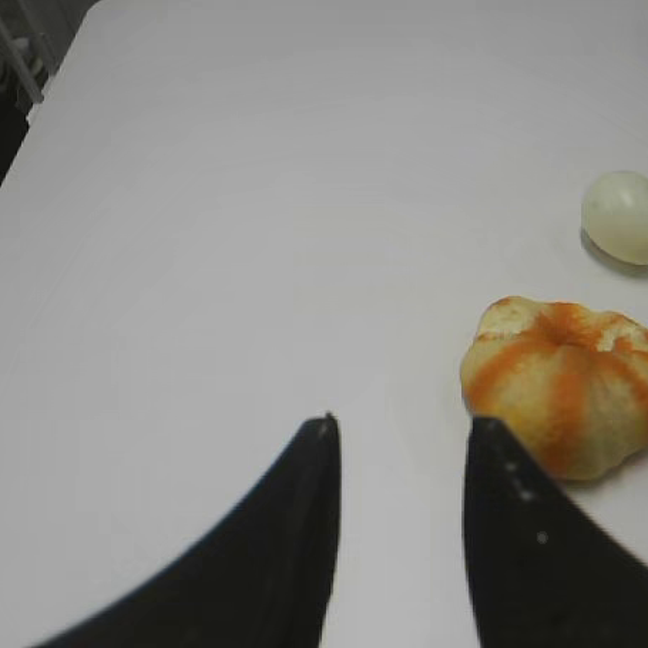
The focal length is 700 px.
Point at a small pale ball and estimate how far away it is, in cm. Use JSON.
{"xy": [627, 215], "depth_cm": 36.9}
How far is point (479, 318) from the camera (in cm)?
38.1
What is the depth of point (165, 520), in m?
0.328
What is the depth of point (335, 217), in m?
0.438
